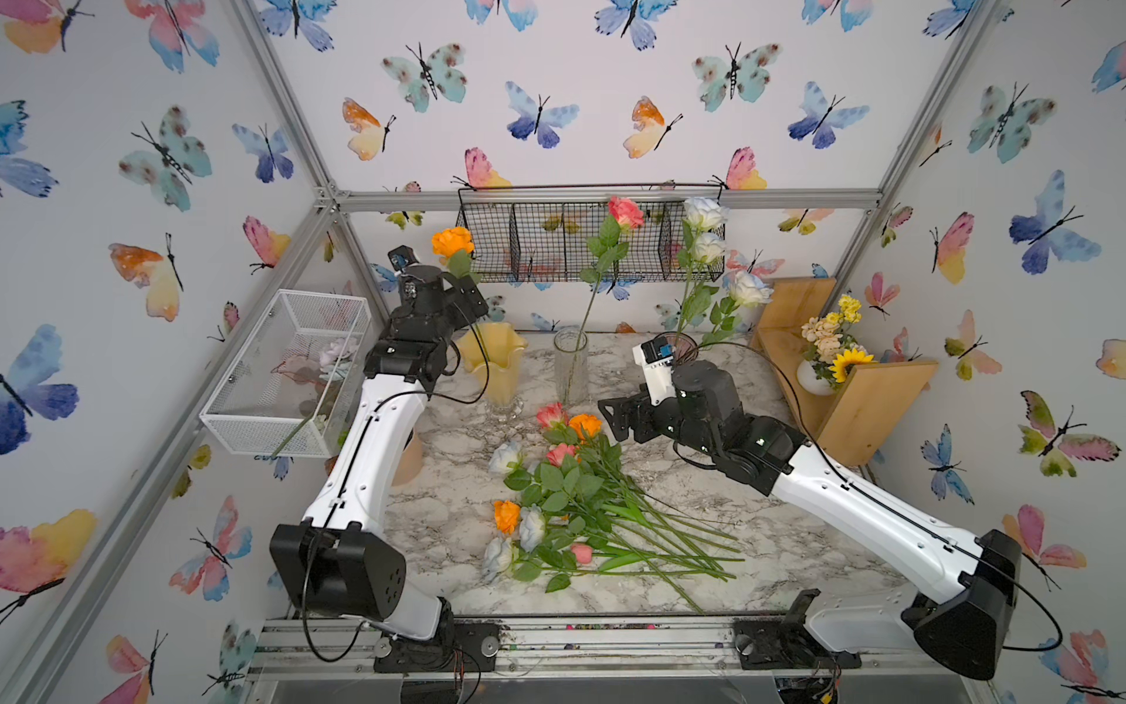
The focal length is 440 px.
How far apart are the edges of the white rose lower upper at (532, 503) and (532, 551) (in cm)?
8.8
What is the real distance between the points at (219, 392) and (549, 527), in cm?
57.0
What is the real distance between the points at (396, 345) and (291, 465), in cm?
51.4
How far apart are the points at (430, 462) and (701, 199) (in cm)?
77.6
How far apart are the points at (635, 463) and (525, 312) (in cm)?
52.3
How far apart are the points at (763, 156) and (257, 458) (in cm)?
113.2
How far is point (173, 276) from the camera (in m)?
0.635
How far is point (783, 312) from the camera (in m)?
1.102
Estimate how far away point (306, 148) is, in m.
0.856
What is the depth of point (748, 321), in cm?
122.3
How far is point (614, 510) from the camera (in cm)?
89.2
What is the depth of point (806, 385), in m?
0.989
